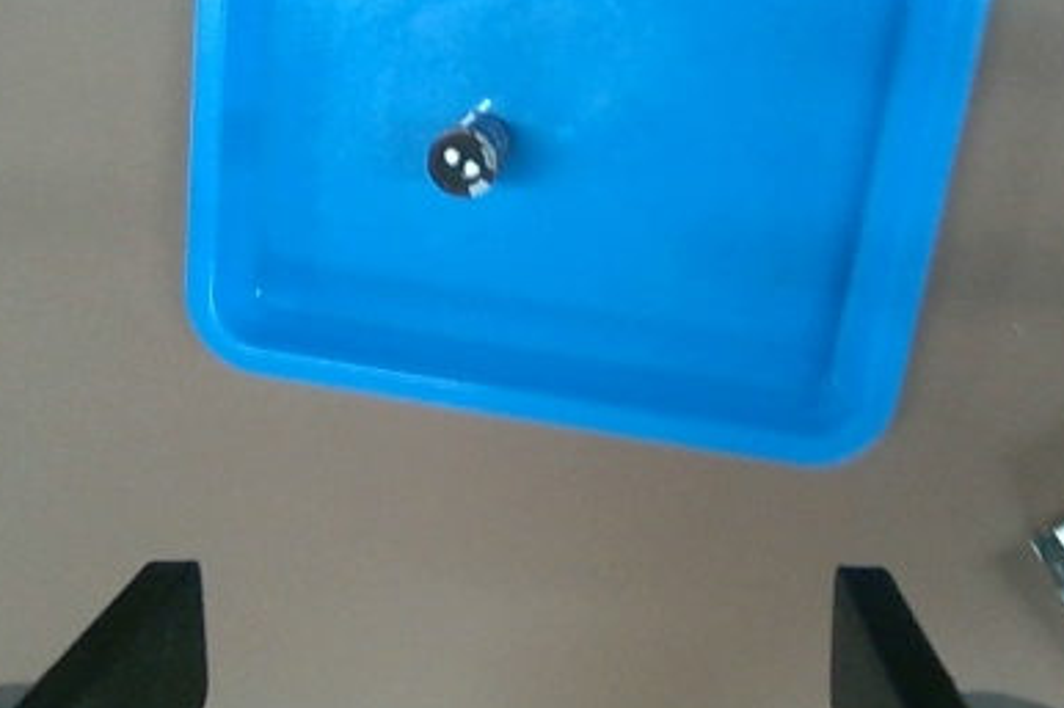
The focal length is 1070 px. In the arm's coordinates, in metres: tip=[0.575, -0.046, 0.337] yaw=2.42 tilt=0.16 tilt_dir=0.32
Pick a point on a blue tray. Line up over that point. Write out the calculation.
Blue tray: at (552, 406)
Where the gripper would land: (621, 189)
Gap right in the picture ~ -0.033 m
Gap up in the picture ~ -0.101 m
Picture right, in the arm's axes = (cos(yaw), sin(yaw)) = (cos(2.42), sin(2.42)) = (-0.751, 0.661)
Picture up, in the arm's axes = (-sin(yaw), cos(yaw)) = (-0.661, -0.751)
Move = gap right * picture right + gap up * picture up = -0.033 * (-0.751, 0.661) + (-0.101) * (-0.661, -0.751) = (0.092, 0.054) m
New position = tip + move = (0.575, -0.046) + (0.092, 0.054) = (0.667, 0.008) m
Length of the move = sqrt(0.092**2 + 0.054**2) = 0.107 m
Lined up before moving (within 0.02 m)? 0.107 >= 0.02, so no
